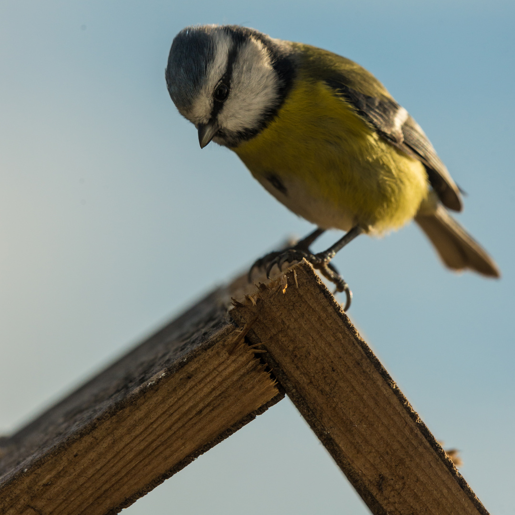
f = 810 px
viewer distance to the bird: 198 mm
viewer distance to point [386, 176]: 207 mm
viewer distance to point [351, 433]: 149 mm
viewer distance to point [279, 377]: 148 mm
